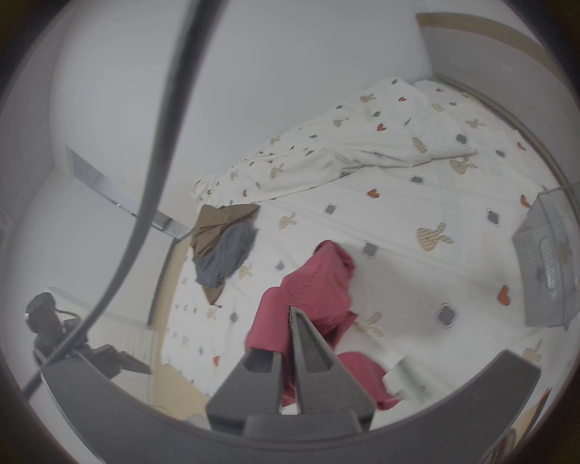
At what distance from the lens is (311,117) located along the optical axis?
2.709 feet

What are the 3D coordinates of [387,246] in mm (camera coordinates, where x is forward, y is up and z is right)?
(344, -36, 239)

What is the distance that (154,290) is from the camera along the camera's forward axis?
83.21 inches

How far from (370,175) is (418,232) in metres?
0.247

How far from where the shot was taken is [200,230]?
2.145 ft

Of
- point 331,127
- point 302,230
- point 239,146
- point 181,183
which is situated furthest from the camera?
point 181,183

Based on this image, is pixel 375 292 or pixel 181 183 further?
pixel 181 183

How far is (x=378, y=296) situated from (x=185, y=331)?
910 millimetres

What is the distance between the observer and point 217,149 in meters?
1.045

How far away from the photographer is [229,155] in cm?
109.0

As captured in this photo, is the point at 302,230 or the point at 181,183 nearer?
the point at 302,230

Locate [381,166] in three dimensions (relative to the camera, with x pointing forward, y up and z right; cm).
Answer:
(45.5, 21.7, 30.4)

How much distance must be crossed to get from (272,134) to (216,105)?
41.4 cm

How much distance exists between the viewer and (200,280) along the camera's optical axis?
0.697m

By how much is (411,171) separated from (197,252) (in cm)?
83.7

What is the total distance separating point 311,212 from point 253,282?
32.3cm

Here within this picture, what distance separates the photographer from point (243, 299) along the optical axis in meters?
0.527

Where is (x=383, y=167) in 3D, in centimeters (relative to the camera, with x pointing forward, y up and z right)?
(44.6, 21.1, 30.8)

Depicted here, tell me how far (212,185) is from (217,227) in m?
0.606

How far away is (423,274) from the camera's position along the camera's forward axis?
10.59 inches

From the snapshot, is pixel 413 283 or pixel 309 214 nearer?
pixel 413 283

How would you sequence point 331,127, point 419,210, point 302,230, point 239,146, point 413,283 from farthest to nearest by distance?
point 239,146
point 331,127
point 302,230
point 419,210
point 413,283

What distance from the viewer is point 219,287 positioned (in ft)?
2.049
